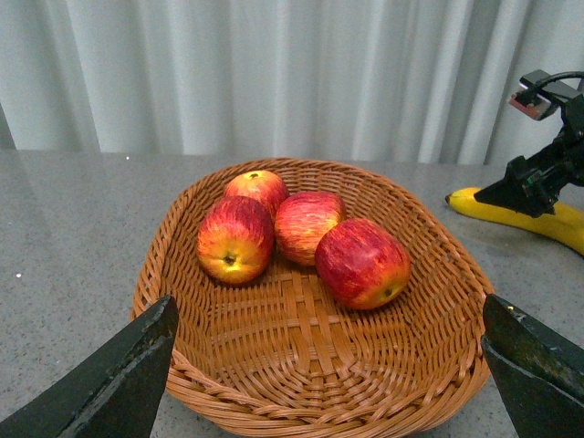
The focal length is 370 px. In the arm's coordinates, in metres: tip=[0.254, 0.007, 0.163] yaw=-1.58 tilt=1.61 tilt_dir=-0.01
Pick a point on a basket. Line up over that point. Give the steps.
Basket: at (301, 415)
Spot straight below the gripper: below the picture
Error right in the picture: about -0.002 m
Error up in the picture: about 0.019 m
Picture right, in the arm's axes = (cos(yaw), sin(yaw)) = (cos(-1.58), sin(-1.58)) = (-0.009, -1.000)
Picture up, in the arm's axes = (-sin(yaw), cos(yaw)) = (1.000, -0.009)
Move = error right * picture right + error up * picture up = -0.002 * (-0.009, -1.000) + 0.019 * (1.000, -0.009) = (0.019, 0.002) m
Target = tip + move = (0.254, 0.007) + (0.019, 0.002) = (0.273, 0.009) m
Length of the move = sqrt(0.019^2 + 0.002^2) = 0.019 m
Lined up already (within 0.02 m)? 0.019 < 0.02, so yes
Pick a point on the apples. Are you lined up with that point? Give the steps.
Apples: at (360, 261)
Spot straight below the gripper: below the picture
Error right in the picture: about 0.044 m
Error up in the picture: about 0.141 m
Picture right, in the arm's axes = (cos(yaw), sin(yaw)) = (cos(-1.58), sin(-1.58)) = (-0.009, -1.000)
Picture up, in the arm's axes = (-sin(yaw), cos(yaw)) = (1.000, -0.009)
Move = error right * picture right + error up * picture up = 0.044 * (-0.009, -1.000) + 0.141 * (1.000, -0.009) = (0.141, -0.045) m
Target = tip + move = (0.254, 0.007) + (0.141, -0.045) = (0.395, -0.038) m
Length of the move = sqrt(0.141^2 + (-0.045)^2) = 0.148 m
Lined up (within 0.02 m)? 0.148 >= 0.02, so no
